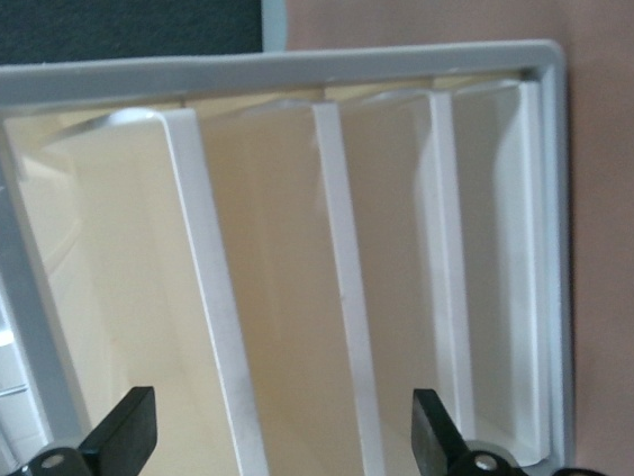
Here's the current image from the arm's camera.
viewer distance to pixel 500,143 (m) ... 0.274
viewer distance to pixel 622,218 (m) ... 0.242
viewer distance to pixel 87,70 (m) ... 0.148
viewer distance to pixel 379,178 (m) ... 0.265
viewer distance to pixel 441,374 (m) ... 0.268
viewer distance to pixel 494,230 (m) ... 0.294
